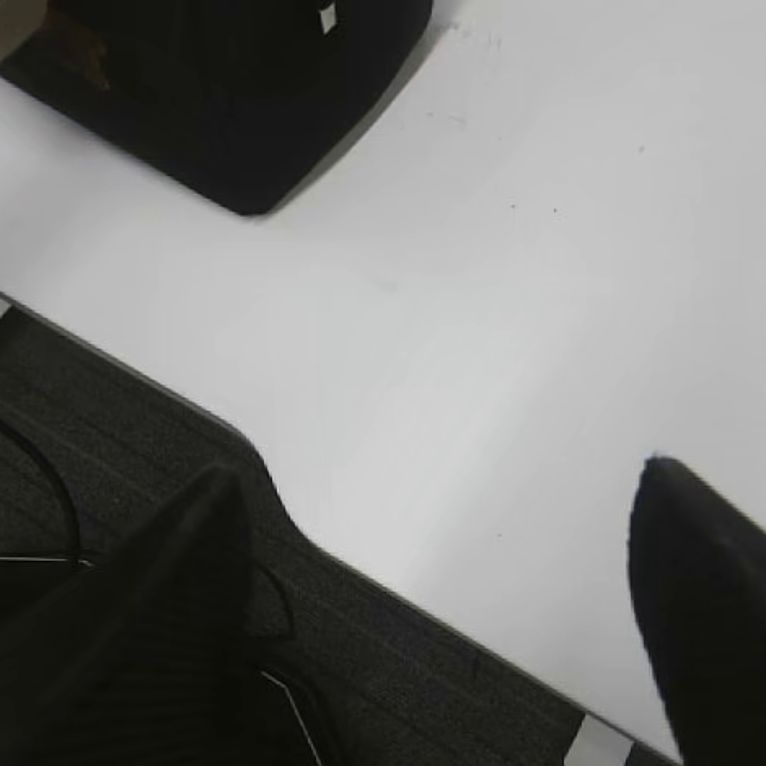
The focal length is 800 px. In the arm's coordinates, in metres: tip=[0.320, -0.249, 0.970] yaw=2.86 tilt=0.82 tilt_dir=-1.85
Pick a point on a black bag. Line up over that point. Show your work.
Black bag: pixel (237, 83)
Going straight down, the gripper lands at: (437, 629)
Error right in the picture ≈ -0.081 m
Error up in the picture ≈ 0.207 m
Picture right, in the arm's axes = (cos(yaw), sin(yaw)) = (cos(2.86), sin(2.86)) = (-0.961, 0.278)
Picture up, in the arm's axes = (-sin(yaw), cos(yaw)) = (-0.278, -0.961)
Move = error right × picture right + error up × picture up = -0.081 × (-0.961, 0.278) + 0.207 × (-0.278, -0.961) = (0.020, -0.221) m
Goal = tip + move = (0.320, -0.249) + (0.020, -0.221) = (0.340, -0.470) m
Distance to move = √(0.020² + (-0.221)²) = 0.222 m
Already lined up (within 0.02 m)? 0.222 ≥ 0.02, so no
